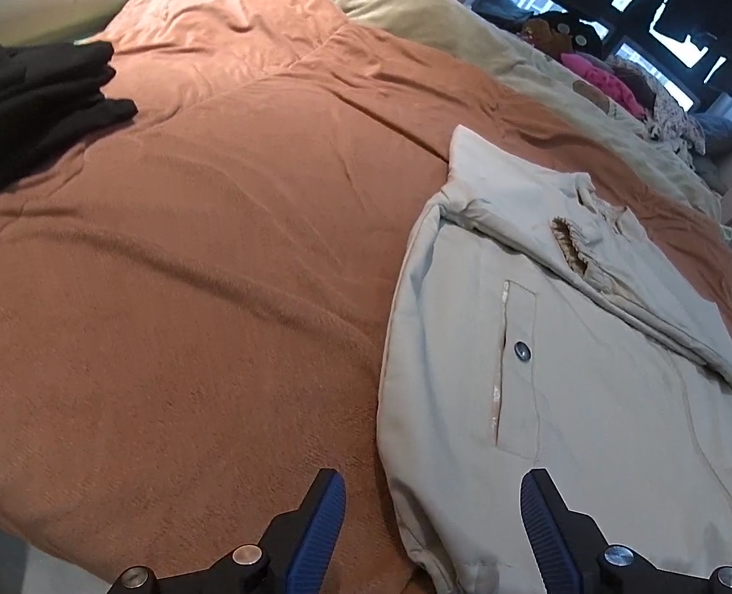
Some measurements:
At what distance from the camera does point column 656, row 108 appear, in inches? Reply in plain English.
Point column 656, row 108 lies at roughly 52.3 inches from the camera.

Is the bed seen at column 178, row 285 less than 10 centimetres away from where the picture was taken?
no

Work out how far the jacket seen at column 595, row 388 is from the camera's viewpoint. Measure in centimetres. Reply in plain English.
The camera sees the jacket seen at column 595, row 388 at a depth of 25.1 centimetres.

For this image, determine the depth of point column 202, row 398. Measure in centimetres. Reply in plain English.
The range from the camera to point column 202, row 398 is 16.3 centimetres.

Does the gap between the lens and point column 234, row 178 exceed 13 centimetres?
yes

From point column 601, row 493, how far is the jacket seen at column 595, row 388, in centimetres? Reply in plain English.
Measured in 3D, the distance from point column 601, row 493 to the jacket seen at column 595, row 388 is 9.1 centimetres.

